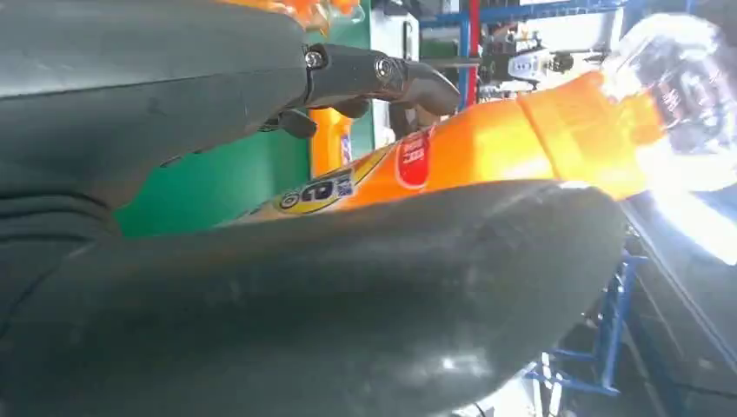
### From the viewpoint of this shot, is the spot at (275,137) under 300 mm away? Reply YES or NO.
NO

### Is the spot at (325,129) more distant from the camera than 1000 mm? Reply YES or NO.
NO

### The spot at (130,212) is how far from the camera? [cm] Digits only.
33.3

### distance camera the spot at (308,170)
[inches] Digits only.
25.4

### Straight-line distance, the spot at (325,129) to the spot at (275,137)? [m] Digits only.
0.090

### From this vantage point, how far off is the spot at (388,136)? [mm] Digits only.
1091

